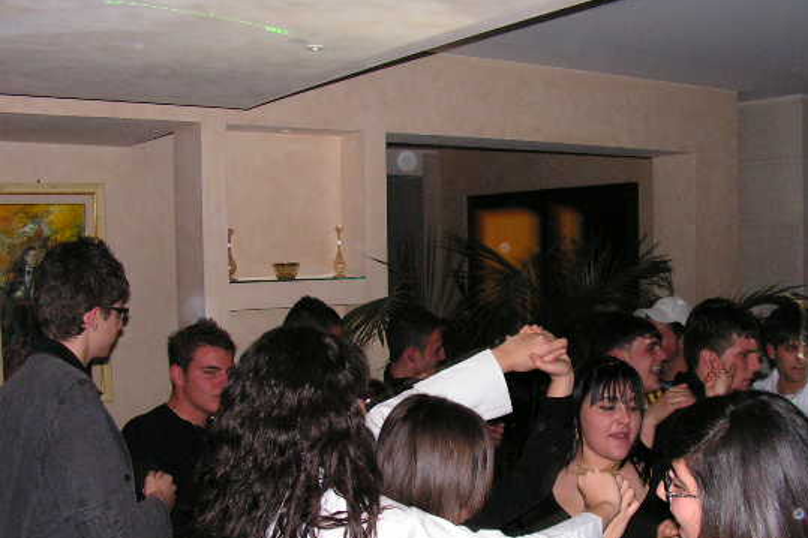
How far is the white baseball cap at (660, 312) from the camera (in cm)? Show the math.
Edge pixels: (636, 312), (688, 314)
Real size ~ 19.3 cm
Size in pixels = sqrt((688 - 636)**2 + (314 - 312)**2) = 52 px
Focal length ~ 1000 px
Distance = focal length * real size / size in pixels = 1000 * 19.3 / 52 = 371.2 cm
